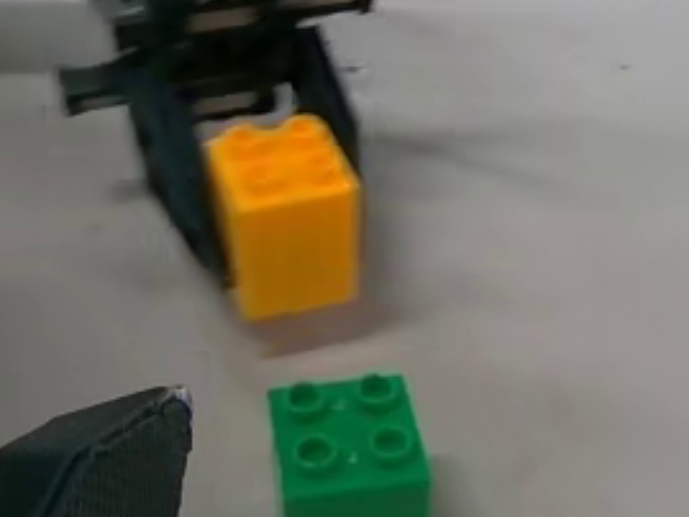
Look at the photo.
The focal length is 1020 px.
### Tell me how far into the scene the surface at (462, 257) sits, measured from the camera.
30.3 cm

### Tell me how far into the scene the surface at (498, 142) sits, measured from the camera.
35.6 cm

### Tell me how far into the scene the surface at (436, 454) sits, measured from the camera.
24.2 cm

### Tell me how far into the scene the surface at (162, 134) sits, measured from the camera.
28.5 cm

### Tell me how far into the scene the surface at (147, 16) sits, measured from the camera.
29.2 cm

